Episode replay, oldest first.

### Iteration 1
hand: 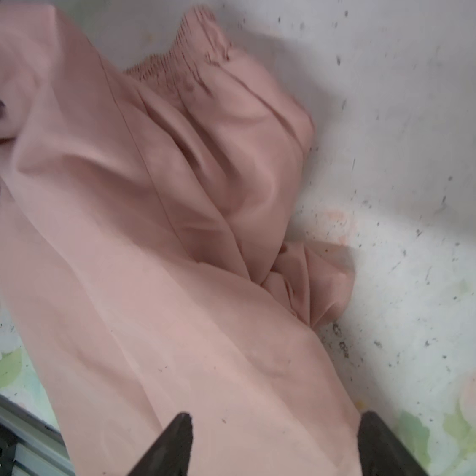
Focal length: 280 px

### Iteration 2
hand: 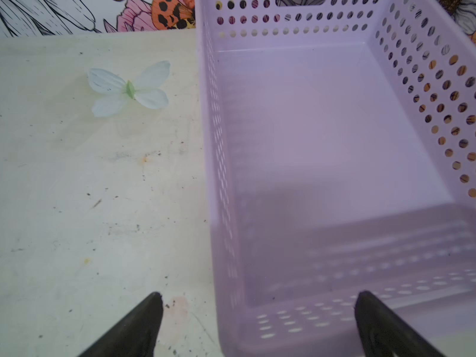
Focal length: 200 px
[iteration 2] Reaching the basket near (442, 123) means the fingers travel 20.2 centimeters to the right, 4.9 centimeters up and 16.0 centimeters forward.
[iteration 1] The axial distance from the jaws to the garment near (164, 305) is 6.2 centimeters.
